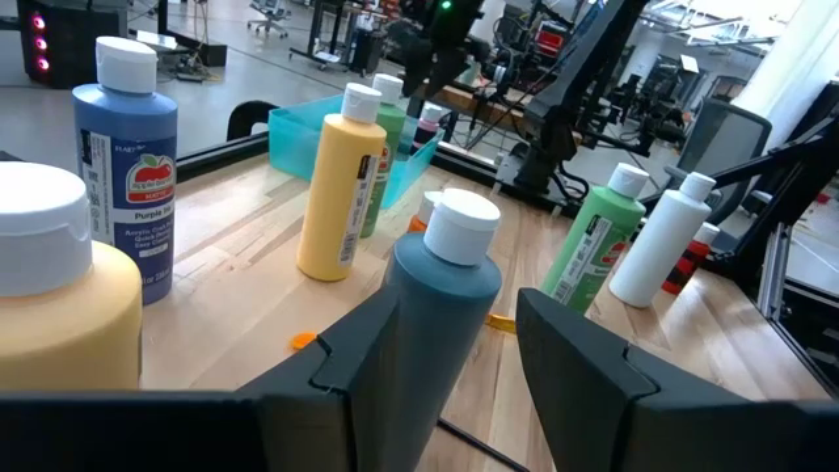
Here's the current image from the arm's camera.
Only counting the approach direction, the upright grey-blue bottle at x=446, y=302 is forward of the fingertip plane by 5.4 cm.
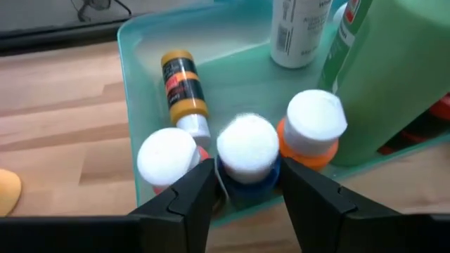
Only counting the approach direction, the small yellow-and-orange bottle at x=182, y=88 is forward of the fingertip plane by 10.4 cm.
